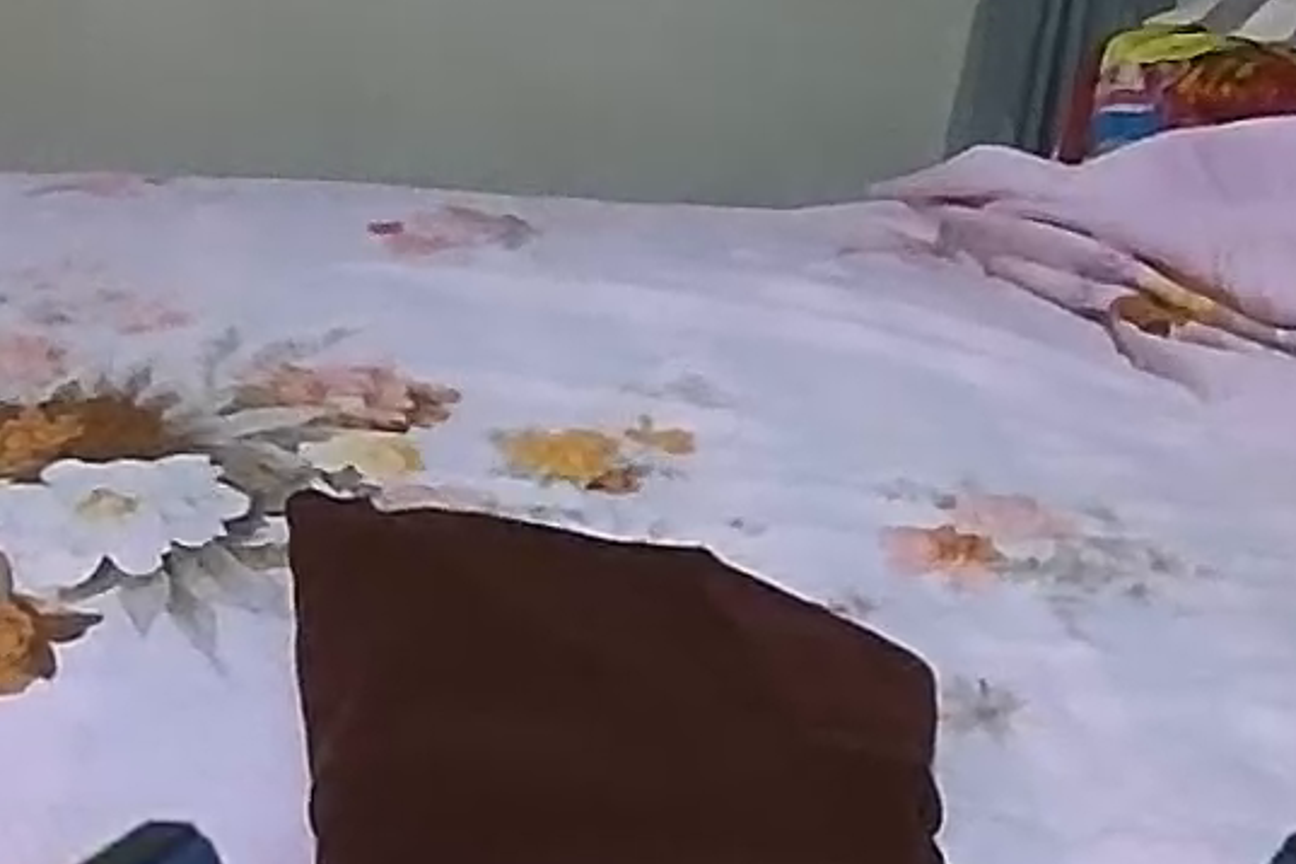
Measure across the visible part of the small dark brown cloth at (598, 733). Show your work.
True span: about 23.7 cm
Edges: (306, 743), (940, 723)
Span in the image = sqrt((940 - 306)^2 + (743 - 723)^2) = 634 px
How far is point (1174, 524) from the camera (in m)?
0.916
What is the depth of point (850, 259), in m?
1.381
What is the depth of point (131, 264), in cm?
115.9
